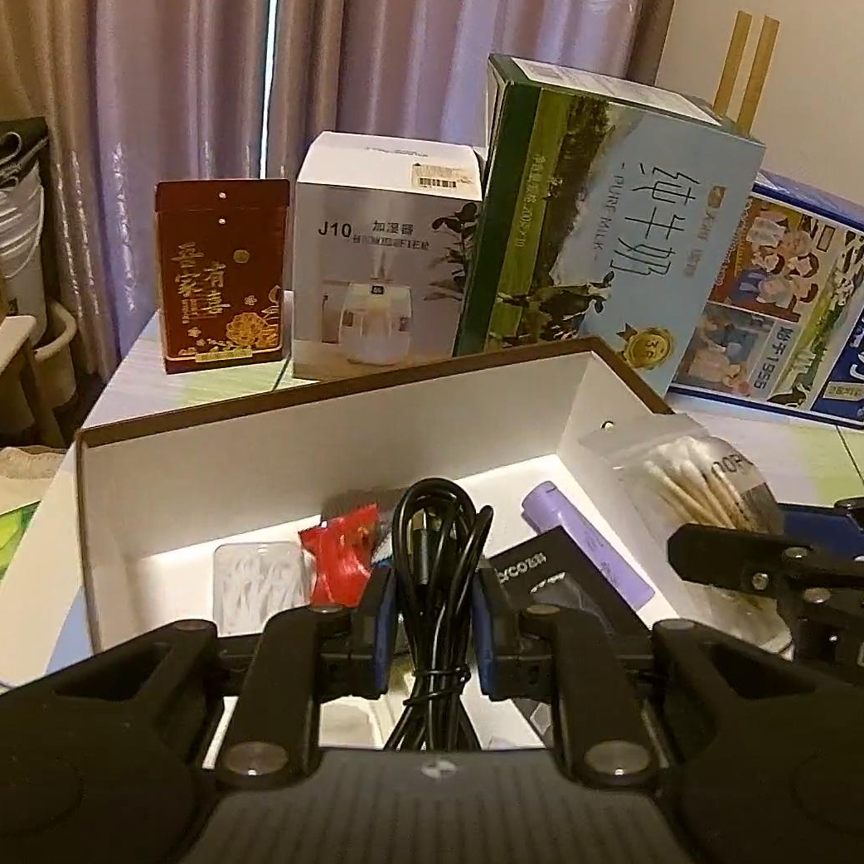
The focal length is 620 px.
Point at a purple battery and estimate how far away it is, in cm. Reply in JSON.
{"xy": [579, 539], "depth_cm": 40.2}
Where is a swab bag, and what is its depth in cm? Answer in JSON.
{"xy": [691, 476], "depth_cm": 18.0}
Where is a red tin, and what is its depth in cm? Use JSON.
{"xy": [221, 278], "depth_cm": 45.6}
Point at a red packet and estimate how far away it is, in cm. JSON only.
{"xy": [342, 560], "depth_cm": 32.5}
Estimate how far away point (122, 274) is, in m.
1.380
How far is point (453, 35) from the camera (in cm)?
108.5
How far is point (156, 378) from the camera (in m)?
0.490
